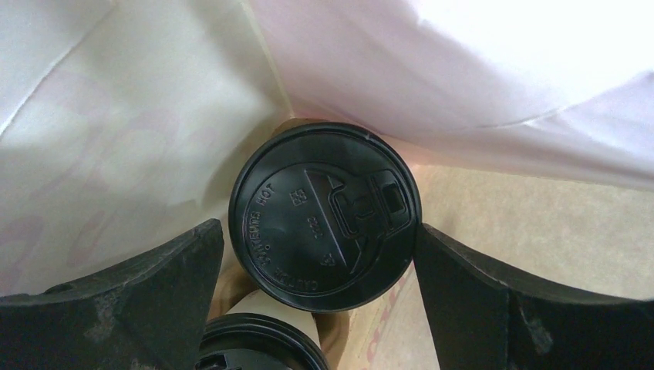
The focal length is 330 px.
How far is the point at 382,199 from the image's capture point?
14.0 cm

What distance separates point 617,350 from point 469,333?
0.04m

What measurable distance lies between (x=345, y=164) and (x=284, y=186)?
0.090 ft

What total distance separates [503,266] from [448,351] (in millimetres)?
34

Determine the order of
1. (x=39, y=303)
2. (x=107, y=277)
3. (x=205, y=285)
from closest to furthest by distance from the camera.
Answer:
(x=39, y=303)
(x=107, y=277)
(x=205, y=285)

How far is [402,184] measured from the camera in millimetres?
140

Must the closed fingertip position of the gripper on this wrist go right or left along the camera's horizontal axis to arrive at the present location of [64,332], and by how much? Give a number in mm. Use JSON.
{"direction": "left", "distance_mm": 43}

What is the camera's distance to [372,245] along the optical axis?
5.53 inches

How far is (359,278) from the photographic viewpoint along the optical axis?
0.468 feet

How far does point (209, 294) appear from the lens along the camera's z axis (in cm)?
13.2

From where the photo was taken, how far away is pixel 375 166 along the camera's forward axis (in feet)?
0.46

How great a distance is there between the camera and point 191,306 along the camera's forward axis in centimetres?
11.5

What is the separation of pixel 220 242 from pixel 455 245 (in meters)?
0.10

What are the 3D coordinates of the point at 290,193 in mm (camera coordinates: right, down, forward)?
(-14, 2, 142)

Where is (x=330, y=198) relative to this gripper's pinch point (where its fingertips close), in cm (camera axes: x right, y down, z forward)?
(0.6, -1.4, -0.8)

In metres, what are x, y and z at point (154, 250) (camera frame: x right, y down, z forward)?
(-0.054, 0.020, 0.106)

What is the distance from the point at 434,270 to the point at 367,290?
3.4 cm

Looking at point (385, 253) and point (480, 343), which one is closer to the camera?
point (480, 343)

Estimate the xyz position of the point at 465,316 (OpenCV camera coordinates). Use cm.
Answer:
(4.0, 3.6, 9.4)

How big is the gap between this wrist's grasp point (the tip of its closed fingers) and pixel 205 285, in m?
0.05

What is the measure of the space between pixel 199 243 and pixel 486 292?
0.10 meters

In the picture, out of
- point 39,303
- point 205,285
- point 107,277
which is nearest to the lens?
point 39,303

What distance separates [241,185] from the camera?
14.2 cm

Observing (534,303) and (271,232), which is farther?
(271,232)

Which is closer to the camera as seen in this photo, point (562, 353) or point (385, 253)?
point (562, 353)

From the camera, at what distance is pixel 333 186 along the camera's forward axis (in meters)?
0.14
